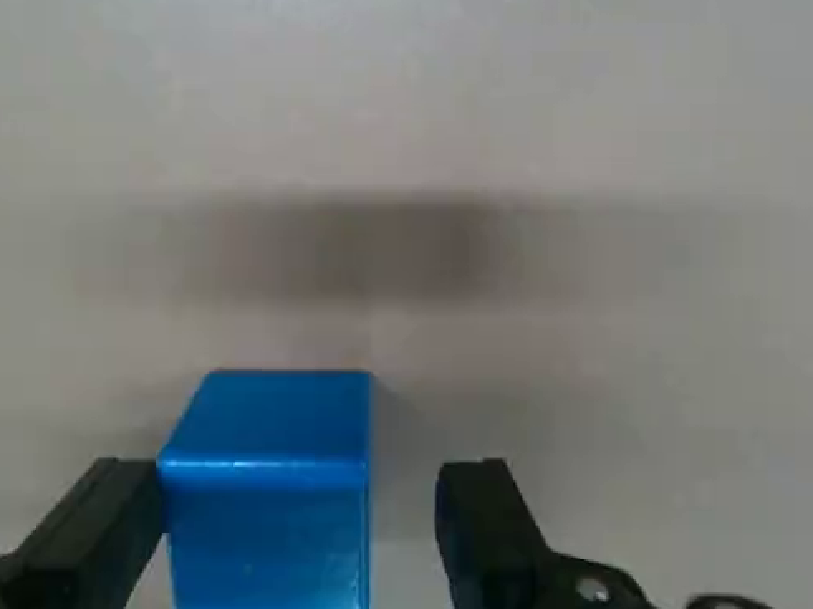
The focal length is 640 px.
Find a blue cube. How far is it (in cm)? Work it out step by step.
Location: (265, 459)
Opposite edges: (166, 497), (368, 497)
Size in the image = 368 − 166 = 202 px
Actual size ≈ 4.7 cm
Distance = focal length × actual size ÷ size in the image = 640 × 4.7 ÷ 202 = 14.9 cm
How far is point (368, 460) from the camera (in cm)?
14.9
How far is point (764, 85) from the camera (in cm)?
16.4
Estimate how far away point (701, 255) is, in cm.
17.7
